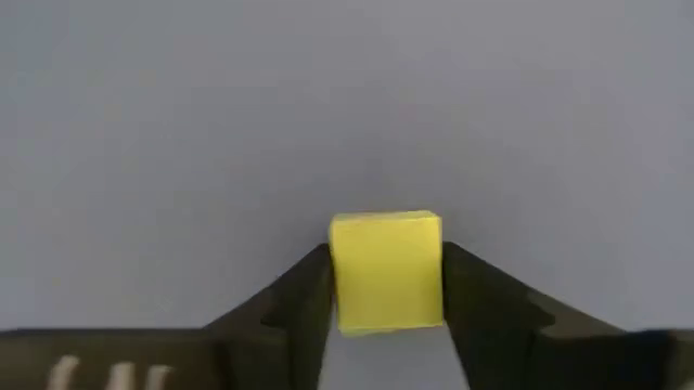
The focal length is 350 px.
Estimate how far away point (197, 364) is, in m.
0.04
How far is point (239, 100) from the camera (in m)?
0.10
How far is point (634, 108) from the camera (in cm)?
10.3
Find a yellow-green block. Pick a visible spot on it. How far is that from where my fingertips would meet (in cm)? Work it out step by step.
Where the fingertips would meet: at (381, 256), depth ≈ 10.9 cm
Yellow-green block: at (384, 243), depth ≈ 9.3 cm
Ahead = object depth - fingertip depth = 9.3 - 10.9 = -1.6 cm
Right of the fingertips ≈ -0.1 cm
Down from the fingertips ≈ -0.6 cm
Distance = sqrt(ahead^2 + right^2 + down^2) = sqrt((-1.6)^2 + (-0.1)^2 + (-0.6)^2) = 1.7 cm
